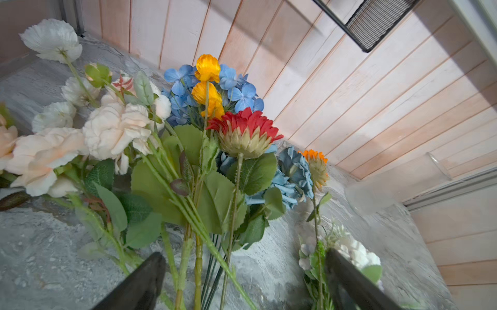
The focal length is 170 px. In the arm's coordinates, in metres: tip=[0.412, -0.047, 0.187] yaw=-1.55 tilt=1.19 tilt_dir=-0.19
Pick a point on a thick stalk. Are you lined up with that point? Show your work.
Thick stalk: at (240, 154)
Spot straight below the gripper: (188, 284)
Error right in the image ≈ 0.031 m
Error up in the image ≈ 0.130 m
Image right, in the arm's axes = (cos(yaw), sin(yaw)) = (cos(-1.55), sin(-1.55)) = (0.021, -1.000)
Image up, in the arm's axes = (-sin(yaw), cos(yaw)) = (1.000, 0.021)
Move = error right * image right + error up * image up = 0.031 * (0.021, -1.000) + 0.130 * (1.000, 0.021) = (0.131, -0.028) m
Goal = tip + move = (0.412, -0.047) + (0.131, -0.028) = (0.543, -0.075) m
Length of the move = sqrt(0.131^2 + (-0.028)^2) = 0.134 m
Lined up (within 0.02 m)? 0.134 >= 0.02, so no
